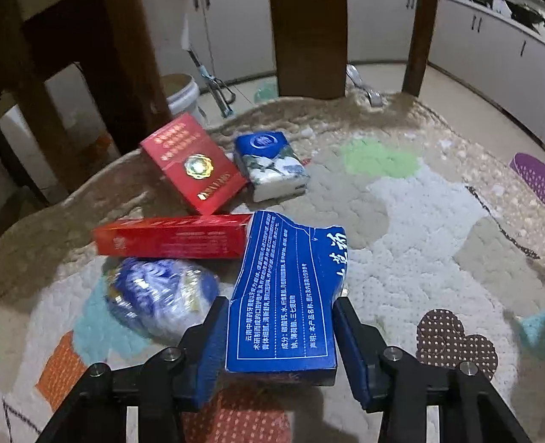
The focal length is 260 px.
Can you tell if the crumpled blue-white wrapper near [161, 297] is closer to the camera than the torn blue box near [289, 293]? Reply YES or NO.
NO

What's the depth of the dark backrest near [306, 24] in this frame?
21.4 centimeters

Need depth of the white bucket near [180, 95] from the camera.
65.4 centimeters

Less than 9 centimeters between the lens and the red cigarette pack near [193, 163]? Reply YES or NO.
NO

